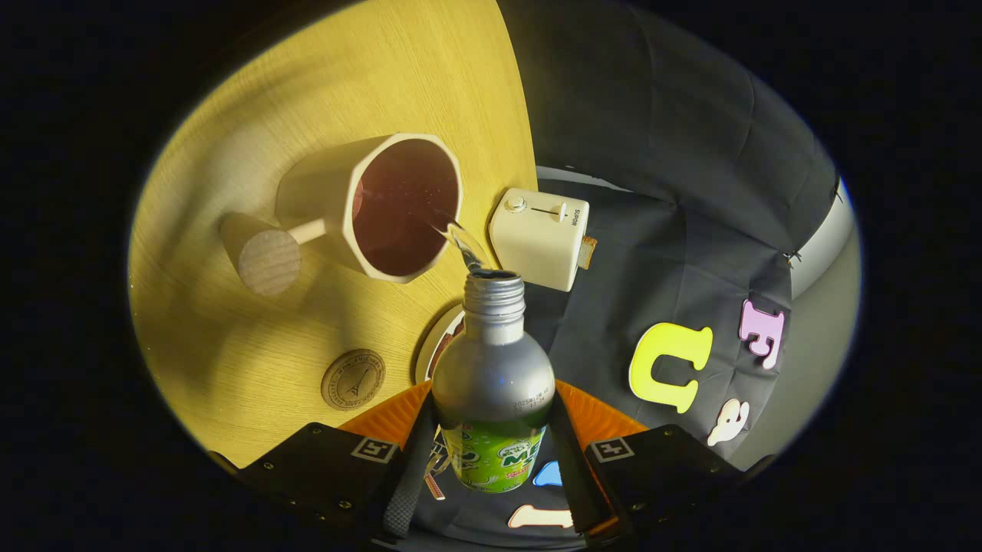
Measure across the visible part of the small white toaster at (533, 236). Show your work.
Physical size ≈ 16.1 cm
Edge pixels: (488, 227), (581, 247)
Apparent size = √((581 − 488)² + (247 − 227)²) = 95 px
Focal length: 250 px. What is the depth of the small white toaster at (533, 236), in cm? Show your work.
Distance = focal length × physical size / apparent size = 250 × 16.1 / 95 = 42.4 cm
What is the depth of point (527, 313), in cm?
73.0
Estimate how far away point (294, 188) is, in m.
0.095
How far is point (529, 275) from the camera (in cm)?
51.8
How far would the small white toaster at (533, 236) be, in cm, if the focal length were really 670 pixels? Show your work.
Distance = focal length × physical size / apparent size = 670 × 16.1 / 95 = 113.5 cm
